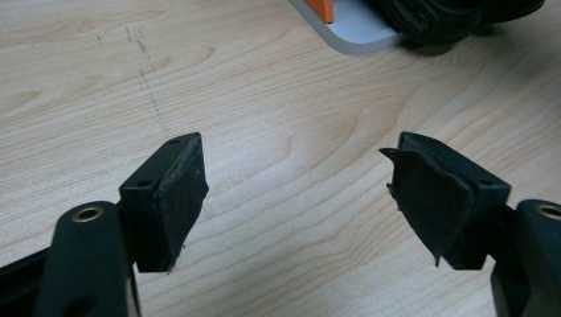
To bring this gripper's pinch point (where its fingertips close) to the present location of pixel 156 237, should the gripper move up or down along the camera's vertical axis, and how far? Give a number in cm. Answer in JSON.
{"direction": "down", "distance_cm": 2.5}

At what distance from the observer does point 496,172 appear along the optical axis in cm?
18.5

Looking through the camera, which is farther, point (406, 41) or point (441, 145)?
point (406, 41)

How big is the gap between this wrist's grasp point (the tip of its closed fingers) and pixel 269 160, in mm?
66

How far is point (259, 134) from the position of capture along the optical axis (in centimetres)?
18.2

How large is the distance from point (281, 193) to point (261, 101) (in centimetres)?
6.9

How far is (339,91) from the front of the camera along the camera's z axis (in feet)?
0.682

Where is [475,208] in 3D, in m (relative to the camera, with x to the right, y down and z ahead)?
(0.048, 0.012, 0.070)

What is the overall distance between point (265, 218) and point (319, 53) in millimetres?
142

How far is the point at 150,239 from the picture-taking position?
74 millimetres

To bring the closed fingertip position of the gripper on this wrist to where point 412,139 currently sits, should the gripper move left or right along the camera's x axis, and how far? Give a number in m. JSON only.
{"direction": "right", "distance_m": 0.040}

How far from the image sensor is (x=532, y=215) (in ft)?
0.209

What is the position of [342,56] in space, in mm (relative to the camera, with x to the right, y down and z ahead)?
(49, -82, 229)

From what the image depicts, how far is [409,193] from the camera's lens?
0.095 m

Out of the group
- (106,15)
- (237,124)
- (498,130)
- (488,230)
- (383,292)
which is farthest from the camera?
(106,15)

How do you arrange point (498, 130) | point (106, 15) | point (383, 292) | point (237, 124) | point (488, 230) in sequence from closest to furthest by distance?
point (488, 230), point (383, 292), point (237, 124), point (498, 130), point (106, 15)

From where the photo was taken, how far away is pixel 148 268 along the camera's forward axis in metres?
0.077

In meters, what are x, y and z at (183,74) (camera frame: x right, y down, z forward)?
(-0.068, -0.059, 0.201)

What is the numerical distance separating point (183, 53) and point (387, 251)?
0.191 metres

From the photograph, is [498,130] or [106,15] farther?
[106,15]

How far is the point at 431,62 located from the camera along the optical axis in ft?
0.775

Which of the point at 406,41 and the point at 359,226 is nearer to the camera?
the point at 359,226

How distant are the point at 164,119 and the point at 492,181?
0.557 ft

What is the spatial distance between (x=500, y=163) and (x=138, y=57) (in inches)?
10.27

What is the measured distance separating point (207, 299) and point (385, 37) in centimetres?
22.5

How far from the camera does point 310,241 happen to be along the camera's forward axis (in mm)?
150

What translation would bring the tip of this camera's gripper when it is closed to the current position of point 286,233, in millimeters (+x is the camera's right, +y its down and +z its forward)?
(-2, 44, 44)
